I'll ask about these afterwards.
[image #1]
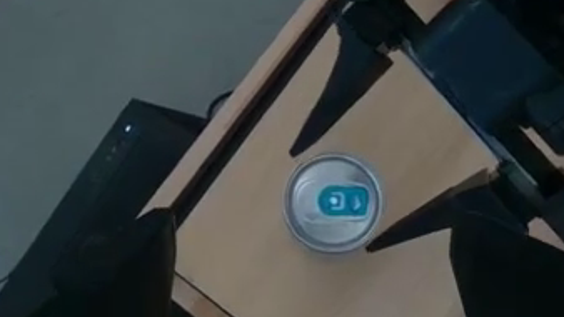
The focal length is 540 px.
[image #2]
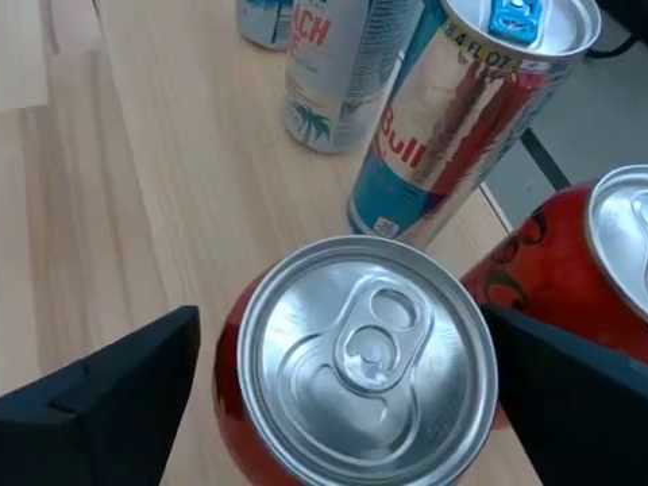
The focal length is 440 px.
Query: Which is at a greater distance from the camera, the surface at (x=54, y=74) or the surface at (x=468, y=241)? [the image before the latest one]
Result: surface at (x=54, y=74)
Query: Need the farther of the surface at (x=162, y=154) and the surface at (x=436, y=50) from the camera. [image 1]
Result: surface at (x=162, y=154)
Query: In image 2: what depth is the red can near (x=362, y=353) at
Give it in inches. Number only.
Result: 3.4
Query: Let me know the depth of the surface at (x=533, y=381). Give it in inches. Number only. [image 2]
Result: 3.4
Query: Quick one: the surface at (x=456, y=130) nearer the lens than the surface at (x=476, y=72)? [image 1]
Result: No.
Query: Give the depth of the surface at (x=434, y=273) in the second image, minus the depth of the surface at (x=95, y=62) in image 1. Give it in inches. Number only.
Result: -51.3
